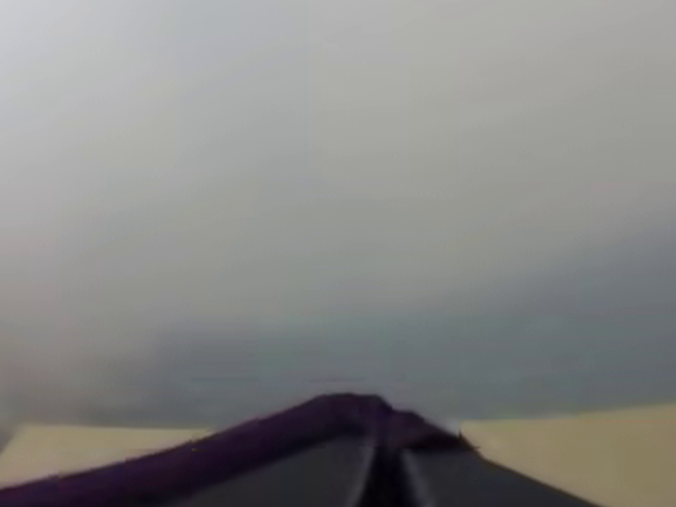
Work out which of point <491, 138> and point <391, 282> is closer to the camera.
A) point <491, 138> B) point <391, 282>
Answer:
A) point <491, 138>
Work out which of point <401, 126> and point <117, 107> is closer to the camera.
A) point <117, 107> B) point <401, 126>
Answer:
B) point <401, 126>
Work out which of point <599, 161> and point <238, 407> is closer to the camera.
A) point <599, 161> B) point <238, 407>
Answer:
A) point <599, 161>
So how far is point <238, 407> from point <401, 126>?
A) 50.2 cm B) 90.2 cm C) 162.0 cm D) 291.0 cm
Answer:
A) 50.2 cm
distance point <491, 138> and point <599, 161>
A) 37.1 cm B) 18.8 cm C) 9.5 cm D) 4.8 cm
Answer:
C) 9.5 cm
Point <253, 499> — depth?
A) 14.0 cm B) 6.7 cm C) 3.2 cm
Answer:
B) 6.7 cm
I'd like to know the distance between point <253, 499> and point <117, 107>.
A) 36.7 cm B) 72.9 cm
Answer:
B) 72.9 cm
